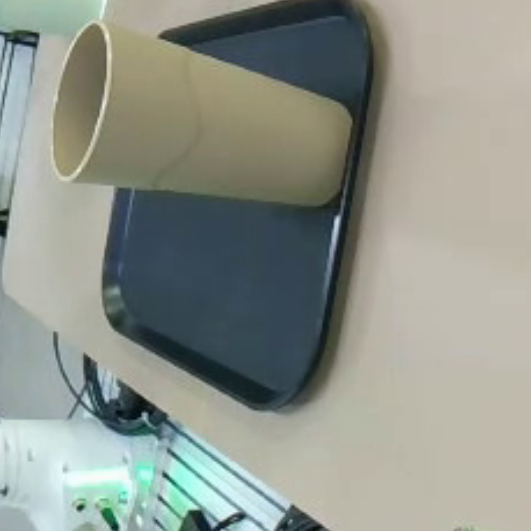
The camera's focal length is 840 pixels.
For the shortest reach from an image edge to the cup, should the arm enter from the right or left edge?
left

In which direction, right or left, would the cup travel across the frame if it were taken away from the middle?
left

